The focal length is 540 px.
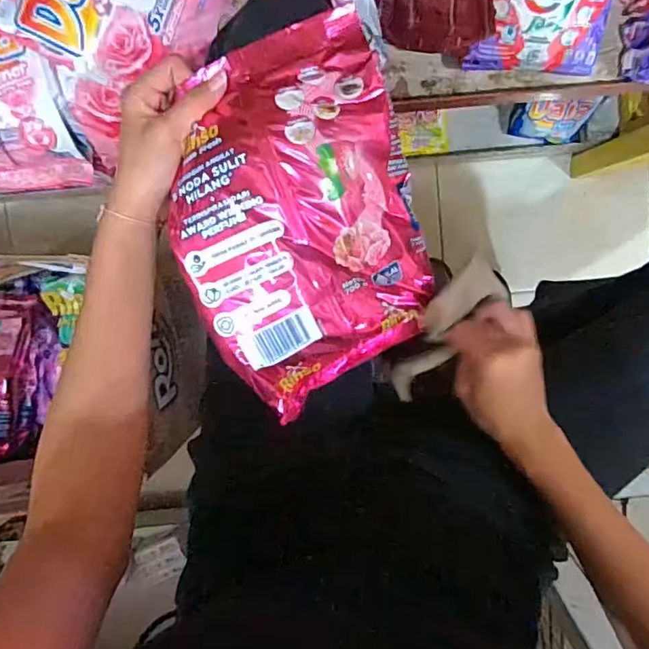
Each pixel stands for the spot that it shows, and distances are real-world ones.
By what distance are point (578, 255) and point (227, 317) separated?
90.5 cm

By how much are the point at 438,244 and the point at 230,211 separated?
71.7cm

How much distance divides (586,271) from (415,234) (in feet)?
2.62

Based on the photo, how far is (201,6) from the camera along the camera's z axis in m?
0.48

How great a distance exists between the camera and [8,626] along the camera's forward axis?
28.3cm

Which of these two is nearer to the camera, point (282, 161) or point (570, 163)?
point (282, 161)

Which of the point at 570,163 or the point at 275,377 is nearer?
the point at 275,377

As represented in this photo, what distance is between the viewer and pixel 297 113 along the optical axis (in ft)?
1.19

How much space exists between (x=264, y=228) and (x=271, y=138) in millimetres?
60

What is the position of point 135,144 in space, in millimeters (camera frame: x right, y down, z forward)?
(-132, -127, 385)

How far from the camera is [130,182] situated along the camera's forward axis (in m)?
0.39

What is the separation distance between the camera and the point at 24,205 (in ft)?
3.61

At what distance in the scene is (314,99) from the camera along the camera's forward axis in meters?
0.36

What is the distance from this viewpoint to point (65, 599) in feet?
0.99

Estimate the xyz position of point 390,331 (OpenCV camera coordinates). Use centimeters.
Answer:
(5.4, 0.6, 43.6)

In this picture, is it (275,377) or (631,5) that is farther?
(631,5)

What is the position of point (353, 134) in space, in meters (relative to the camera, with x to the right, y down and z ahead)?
(0.021, -0.133, 0.369)

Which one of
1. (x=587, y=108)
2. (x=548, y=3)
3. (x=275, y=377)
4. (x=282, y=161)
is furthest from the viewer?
(x=587, y=108)

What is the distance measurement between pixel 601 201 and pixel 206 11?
845 mm

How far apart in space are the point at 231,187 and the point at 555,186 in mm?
809

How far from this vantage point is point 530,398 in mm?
428

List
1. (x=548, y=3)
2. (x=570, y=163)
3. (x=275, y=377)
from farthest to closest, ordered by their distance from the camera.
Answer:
(x=570, y=163), (x=548, y=3), (x=275, y=377)

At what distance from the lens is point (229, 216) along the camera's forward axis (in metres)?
0.37
